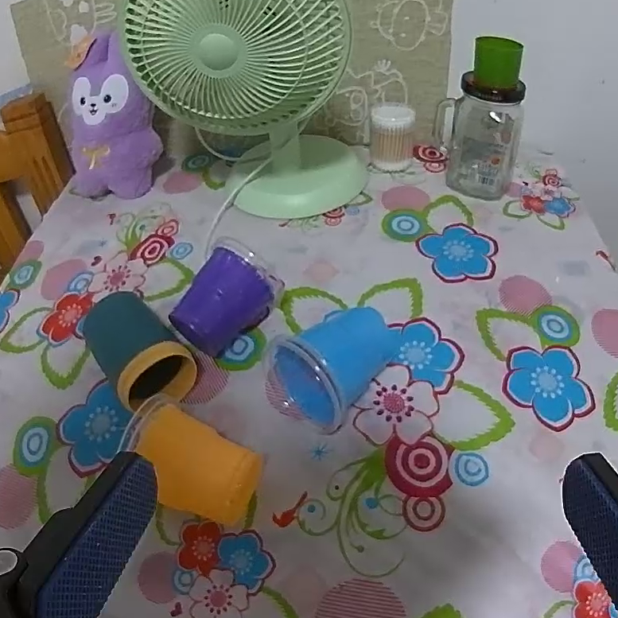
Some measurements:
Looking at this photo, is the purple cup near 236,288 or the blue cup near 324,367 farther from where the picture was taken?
That would be the purple cup.
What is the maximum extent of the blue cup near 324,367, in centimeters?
It measures roughly 9.6 cm.
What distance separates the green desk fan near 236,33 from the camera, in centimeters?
34.1 cm, roughly.
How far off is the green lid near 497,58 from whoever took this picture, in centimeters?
Its depth is about 44.1 cm.
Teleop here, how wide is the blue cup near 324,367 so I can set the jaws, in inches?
Approximately 2.3 in.
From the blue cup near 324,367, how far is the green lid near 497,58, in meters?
roughly 0.364 m
